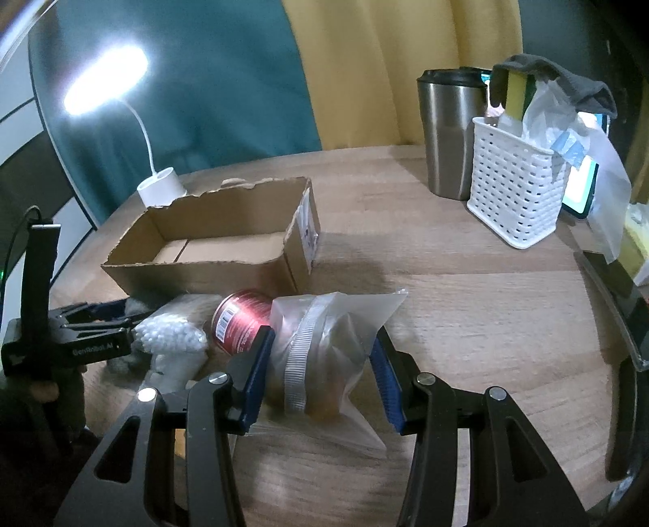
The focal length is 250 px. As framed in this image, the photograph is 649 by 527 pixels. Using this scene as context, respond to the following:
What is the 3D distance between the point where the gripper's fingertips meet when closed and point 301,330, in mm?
38

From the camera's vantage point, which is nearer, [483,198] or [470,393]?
[470,393]

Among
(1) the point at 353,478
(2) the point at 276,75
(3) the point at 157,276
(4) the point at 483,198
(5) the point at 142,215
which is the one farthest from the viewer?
(2) the point at 276,75

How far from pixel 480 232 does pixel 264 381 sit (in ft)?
0.87

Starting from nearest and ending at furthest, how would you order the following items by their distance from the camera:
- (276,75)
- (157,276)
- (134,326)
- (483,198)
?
(134,326) → (157,276) → (483,198) → (276,75)

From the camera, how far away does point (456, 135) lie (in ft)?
0.73

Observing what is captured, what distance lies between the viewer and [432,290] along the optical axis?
20.3cm

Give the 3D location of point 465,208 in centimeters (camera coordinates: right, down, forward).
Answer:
(18.1, -7.4, 27.0)

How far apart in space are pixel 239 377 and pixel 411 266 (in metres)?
0.19

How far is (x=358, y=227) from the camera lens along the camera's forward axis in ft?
0.93

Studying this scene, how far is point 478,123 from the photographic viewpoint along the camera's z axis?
18.3cm

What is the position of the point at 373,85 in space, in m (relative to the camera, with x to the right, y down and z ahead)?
(0.094, -0.322, 0.350)

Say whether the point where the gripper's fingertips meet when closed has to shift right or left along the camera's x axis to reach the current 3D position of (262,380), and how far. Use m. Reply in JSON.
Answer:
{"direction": "left", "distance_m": 0.023}

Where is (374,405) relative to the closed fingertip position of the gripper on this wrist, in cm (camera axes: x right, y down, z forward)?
(3.5, 5.7, 2.0)

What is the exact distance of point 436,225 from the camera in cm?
26.0

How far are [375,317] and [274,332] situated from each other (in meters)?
0.04

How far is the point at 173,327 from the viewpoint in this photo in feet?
0.49

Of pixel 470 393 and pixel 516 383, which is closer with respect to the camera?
pixel 470 393

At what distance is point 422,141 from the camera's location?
436 mm

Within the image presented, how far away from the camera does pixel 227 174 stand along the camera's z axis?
49.9 cm

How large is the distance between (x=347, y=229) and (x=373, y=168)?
0.17m

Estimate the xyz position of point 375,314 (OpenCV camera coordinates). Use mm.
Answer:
(24, 20, 104)

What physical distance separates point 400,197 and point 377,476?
30.7cm

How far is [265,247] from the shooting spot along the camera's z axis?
281 mm

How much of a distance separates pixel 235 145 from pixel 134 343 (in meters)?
0.49

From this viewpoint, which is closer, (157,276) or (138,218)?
(157,276)

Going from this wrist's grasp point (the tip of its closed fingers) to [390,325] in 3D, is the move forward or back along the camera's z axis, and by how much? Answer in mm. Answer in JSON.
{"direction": "forward", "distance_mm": 61}
